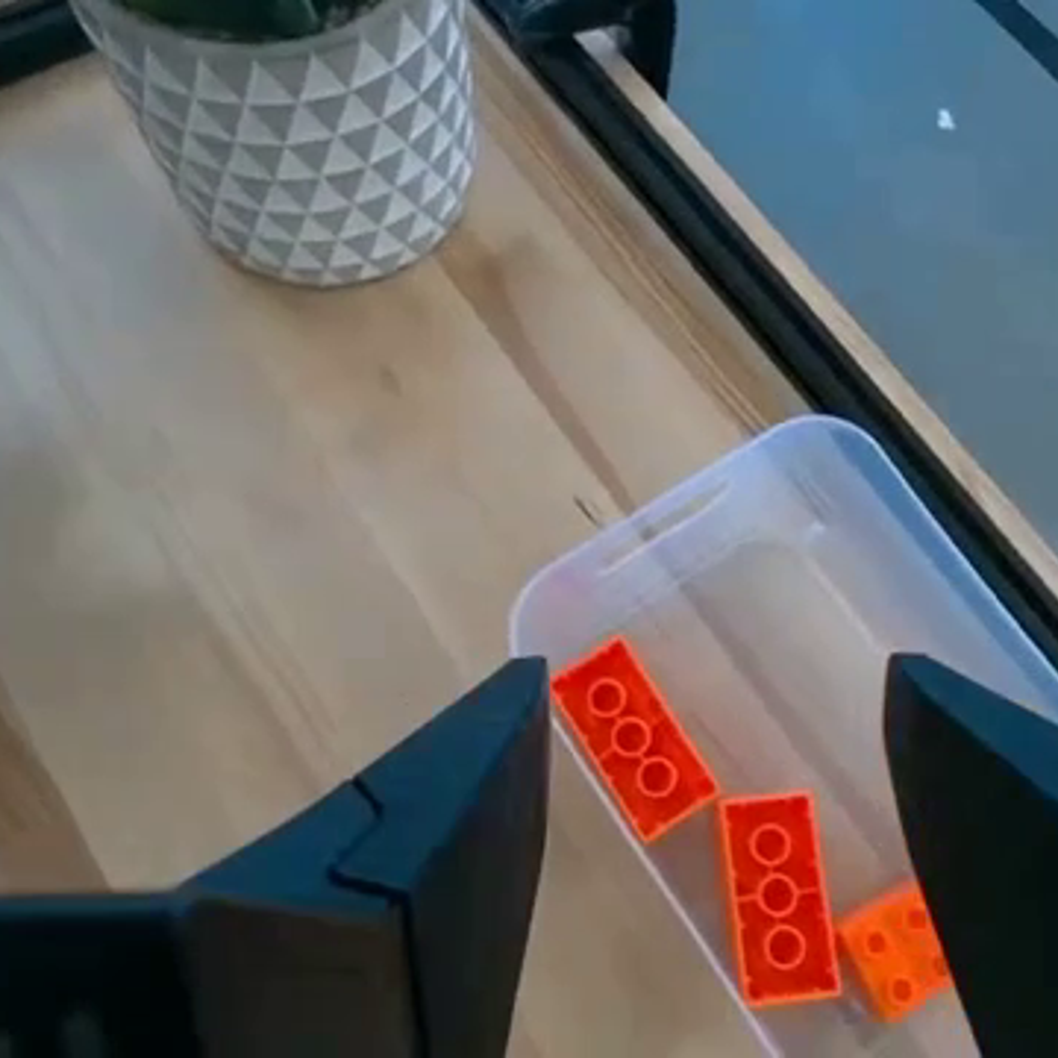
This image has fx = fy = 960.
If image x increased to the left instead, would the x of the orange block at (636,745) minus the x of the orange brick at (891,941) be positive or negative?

positive

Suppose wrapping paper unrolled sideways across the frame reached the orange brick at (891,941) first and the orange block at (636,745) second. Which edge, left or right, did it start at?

right

